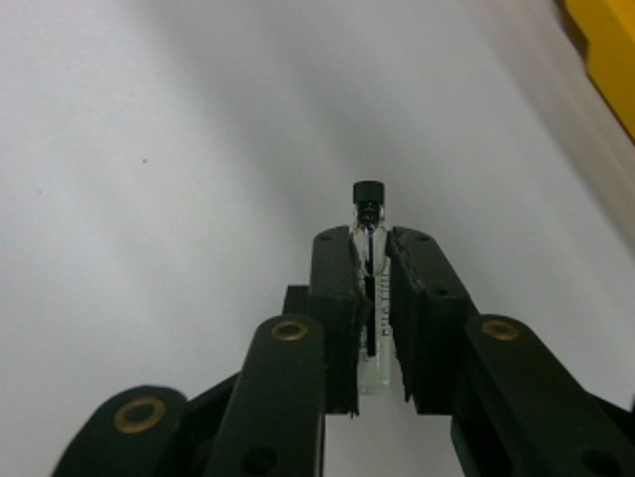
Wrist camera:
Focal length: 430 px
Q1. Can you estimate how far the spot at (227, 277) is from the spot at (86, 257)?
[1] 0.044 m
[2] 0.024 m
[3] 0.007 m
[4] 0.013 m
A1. [1]

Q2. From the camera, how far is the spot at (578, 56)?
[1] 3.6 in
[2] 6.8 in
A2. [2]

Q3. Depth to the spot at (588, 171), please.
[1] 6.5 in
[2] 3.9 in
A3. [1]

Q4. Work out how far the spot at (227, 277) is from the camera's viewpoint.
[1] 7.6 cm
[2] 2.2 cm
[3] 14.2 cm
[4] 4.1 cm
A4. [3]

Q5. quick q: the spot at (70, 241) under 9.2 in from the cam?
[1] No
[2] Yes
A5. [2]

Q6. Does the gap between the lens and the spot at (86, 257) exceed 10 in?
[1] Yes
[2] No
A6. [2]

